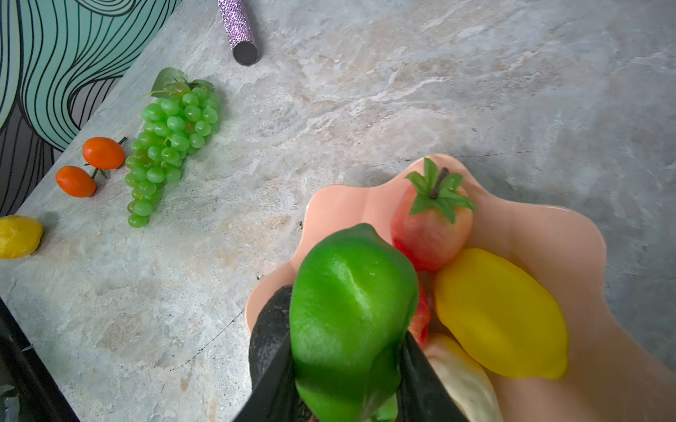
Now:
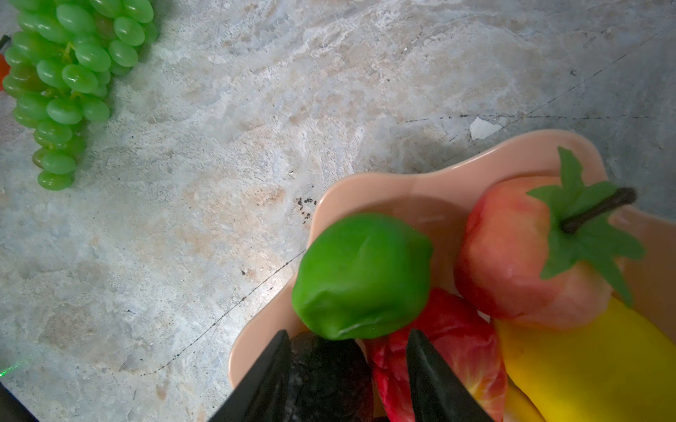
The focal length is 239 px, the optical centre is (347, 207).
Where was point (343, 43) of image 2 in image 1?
[330, 125]
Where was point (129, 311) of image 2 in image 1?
[170, 315]
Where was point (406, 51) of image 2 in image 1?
[369, 126]
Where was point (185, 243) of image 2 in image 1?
[218, 259]
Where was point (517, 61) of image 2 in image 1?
[438, 126]
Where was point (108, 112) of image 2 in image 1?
[180, 175]
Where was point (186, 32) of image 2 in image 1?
[235, 126]
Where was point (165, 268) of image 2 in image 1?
[202, 279]
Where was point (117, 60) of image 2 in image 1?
[192, 144]
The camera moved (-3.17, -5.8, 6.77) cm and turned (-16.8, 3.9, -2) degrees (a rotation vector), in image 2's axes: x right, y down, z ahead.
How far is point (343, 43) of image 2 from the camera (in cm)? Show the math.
In image 1: (330, 125)
Lens distortion: small, but non-square pixels can throw off triangulation
Depth by eye ≈ 18.6 cm
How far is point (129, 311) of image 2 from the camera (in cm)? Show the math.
In image 1: (170, 315)
Lens distortion: small
With the camera's turn undone = (170, 315) rotated by (16.8, -3.9, 2) degrees = (157, 236)
Shift in y = 236 − 311 = -75 px
Pixels from centre = 236 − 207 = 29 px
Depth = (focal length × move down − pixels from centre × move ahead) ÷ shift = (239 × (-5.8) − 29 × 6.77) ÷ (-75) = (-1386.2 − 196.33) ÷ (-75) = -1582.53 ÷ (-75) = 21.1 cm
